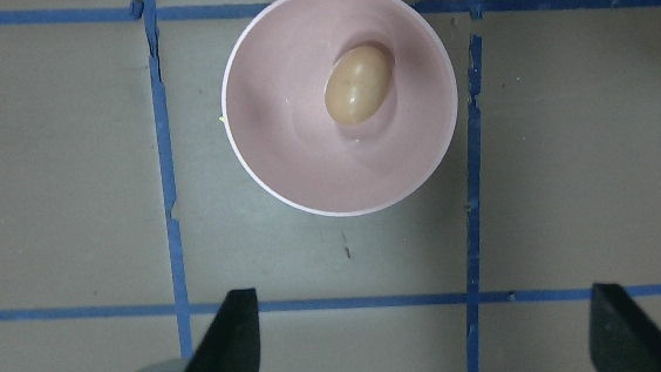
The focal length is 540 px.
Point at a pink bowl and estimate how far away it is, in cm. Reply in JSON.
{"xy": [321, 166], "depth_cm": 39.2}
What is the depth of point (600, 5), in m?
0.404
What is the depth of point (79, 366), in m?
0.457
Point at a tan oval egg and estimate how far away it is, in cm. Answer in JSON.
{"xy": [358, 86], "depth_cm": 37.5}
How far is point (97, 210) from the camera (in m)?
0.428
